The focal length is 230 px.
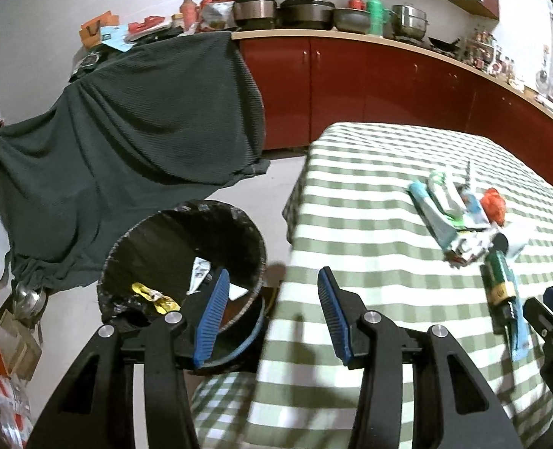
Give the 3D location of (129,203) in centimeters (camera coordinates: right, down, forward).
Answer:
(-81.7, -11.2, 111.5)

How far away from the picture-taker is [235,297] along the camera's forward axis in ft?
0.916

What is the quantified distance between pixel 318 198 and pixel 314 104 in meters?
1.123

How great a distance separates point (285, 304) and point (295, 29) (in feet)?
3.919

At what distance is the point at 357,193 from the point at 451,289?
13.4 cm

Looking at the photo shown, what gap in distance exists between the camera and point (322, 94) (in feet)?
3.628

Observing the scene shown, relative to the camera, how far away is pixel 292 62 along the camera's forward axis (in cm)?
95.8

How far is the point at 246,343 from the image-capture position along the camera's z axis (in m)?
0.284

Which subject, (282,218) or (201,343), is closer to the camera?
(201,343)

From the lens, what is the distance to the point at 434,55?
92.3 centimetres

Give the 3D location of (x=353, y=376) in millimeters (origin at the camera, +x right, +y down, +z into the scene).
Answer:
(46, 91, 113)

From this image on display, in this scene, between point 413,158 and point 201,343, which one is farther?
point 413,158

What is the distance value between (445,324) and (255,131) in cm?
121.6

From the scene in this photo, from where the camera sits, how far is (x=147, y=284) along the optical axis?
0.998ft

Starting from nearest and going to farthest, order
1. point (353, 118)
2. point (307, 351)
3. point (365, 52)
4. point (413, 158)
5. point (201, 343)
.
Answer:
point (201, 343) < point (307, 351) < point (413, 158) < point (365, 52) < point (353, 118)

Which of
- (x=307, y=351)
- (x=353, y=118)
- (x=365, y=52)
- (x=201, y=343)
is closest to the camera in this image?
(x=201, y=343)

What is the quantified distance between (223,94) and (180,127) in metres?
0.280

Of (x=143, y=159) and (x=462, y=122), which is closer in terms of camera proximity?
(x=143, y=159)

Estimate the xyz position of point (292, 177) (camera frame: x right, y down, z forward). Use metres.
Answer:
(0.087, -0.251, 1.240)

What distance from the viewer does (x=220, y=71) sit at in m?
0.933

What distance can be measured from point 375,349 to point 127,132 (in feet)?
4.373

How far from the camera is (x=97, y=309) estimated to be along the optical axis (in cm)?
70.8

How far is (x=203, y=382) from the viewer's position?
26.1 cm
